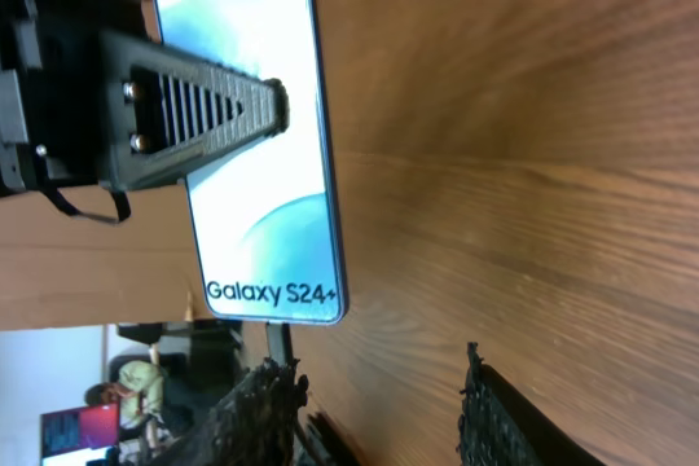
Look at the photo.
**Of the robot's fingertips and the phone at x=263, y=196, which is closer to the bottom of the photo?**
The robot's fingertips.

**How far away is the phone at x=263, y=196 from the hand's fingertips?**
10.9 centimeters.

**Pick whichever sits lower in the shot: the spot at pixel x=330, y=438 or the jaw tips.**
The spot at pixel x=330, y=438.

